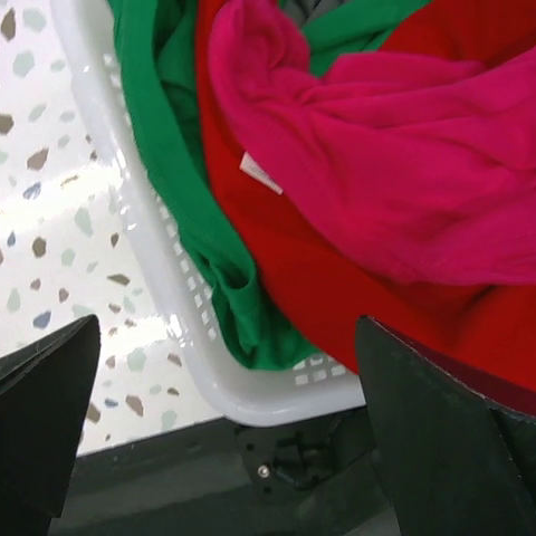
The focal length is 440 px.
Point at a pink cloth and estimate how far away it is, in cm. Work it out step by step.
Pixel: (433, 166)
Endpoints: (385, 275), (402, 53)
Size in the image = sqrt((402 - 385)**2 + (275 - 53)**2) = 223 px
Actual size ~ 11.5 cm
Distance from the camera = focal length * actual size / size in the image = 440 * 11.5 / 223 = 22.7 cm
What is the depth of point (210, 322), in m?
0.246
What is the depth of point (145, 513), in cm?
37.9
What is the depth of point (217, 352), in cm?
24.4
